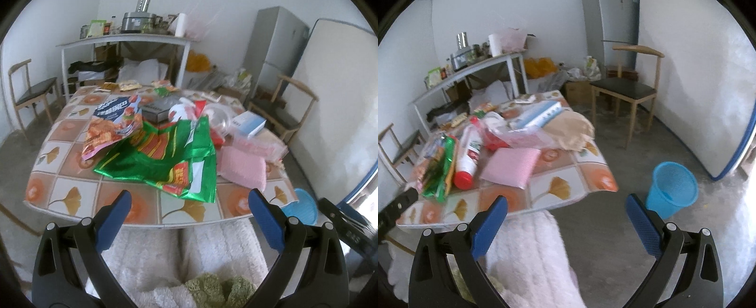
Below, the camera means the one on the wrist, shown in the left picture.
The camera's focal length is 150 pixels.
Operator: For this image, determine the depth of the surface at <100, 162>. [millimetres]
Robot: 231 millimetres.
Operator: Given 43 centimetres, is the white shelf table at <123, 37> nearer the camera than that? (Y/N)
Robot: N.
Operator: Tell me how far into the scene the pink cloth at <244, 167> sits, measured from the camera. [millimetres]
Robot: 271 millimetres.
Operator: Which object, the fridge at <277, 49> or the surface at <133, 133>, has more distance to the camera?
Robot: The fridge at <277, 49>.
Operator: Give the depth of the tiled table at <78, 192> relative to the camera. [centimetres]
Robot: 18.3 centimetres.
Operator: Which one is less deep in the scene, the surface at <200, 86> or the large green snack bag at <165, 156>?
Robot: The large green snack bag at <165, 156>.
